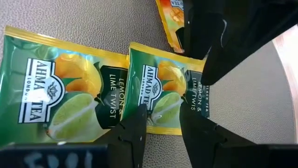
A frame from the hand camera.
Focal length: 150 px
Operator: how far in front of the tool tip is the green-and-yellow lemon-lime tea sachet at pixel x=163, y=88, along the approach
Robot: To be level with the green-and-yellow lemon-lime tea sachet at pixel x=163, y=88, the gripper must still advance 0.006 metres.
